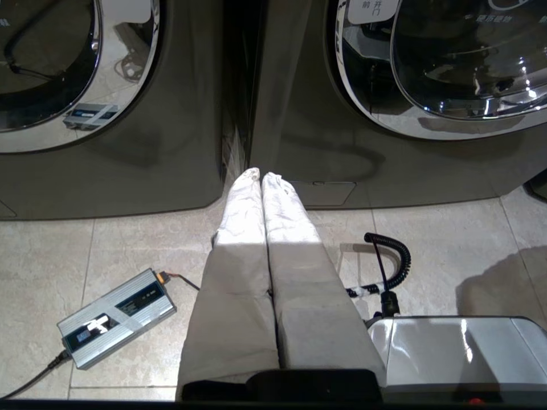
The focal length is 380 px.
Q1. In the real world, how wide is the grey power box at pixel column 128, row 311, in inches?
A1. Around 4.1 inches, I'd say.

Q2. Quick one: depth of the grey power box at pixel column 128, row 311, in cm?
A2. The camera is 75.0 centimetres from the grey power box at pixel column 128, row 311.

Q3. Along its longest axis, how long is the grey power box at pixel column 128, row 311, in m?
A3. Around 0.215 metres long.

